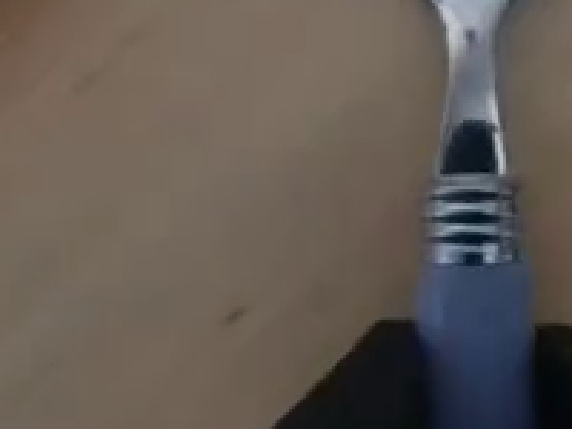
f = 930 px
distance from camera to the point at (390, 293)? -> Depth: 4.4 in.
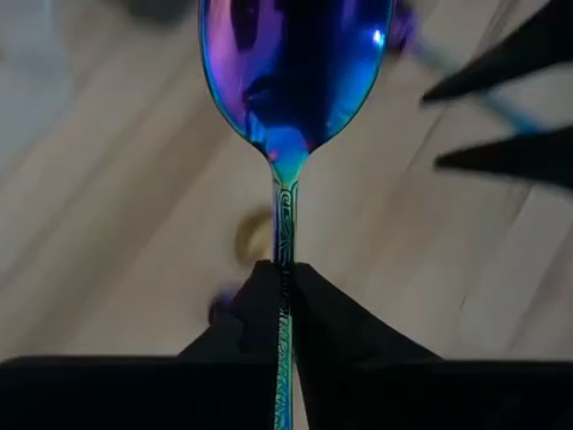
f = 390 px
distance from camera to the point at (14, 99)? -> Depth: 8.3 in.
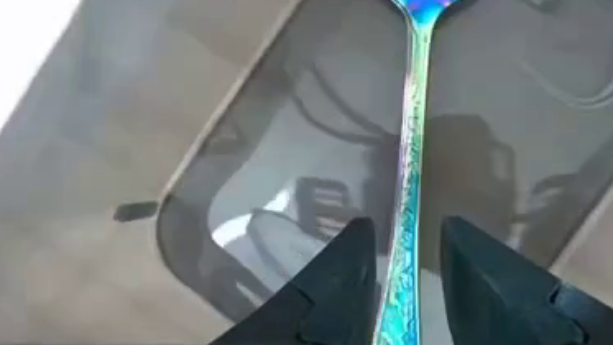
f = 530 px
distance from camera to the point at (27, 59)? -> Depth: 8.3 in.
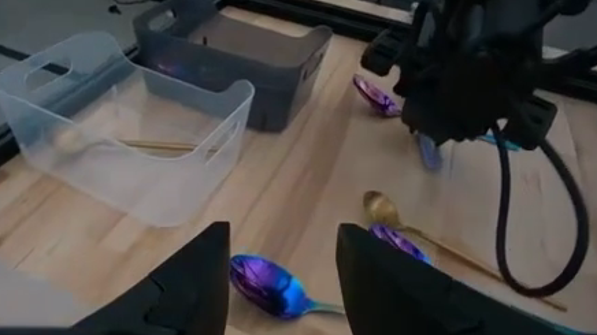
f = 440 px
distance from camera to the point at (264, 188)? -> Depth: 16.4 in.
